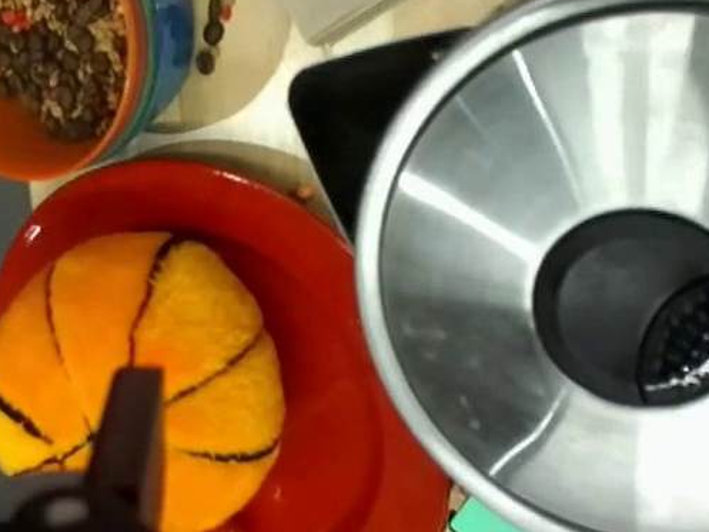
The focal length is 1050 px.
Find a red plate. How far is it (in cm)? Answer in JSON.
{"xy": [347, 494], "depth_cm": 49.7}
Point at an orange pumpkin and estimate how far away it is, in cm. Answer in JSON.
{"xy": [204, 351], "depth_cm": 42.5}
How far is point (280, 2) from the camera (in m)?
0.44
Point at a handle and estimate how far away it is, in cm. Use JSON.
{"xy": [368, 120], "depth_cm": 21.7}
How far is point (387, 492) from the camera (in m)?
0.47
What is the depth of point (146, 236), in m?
0.46
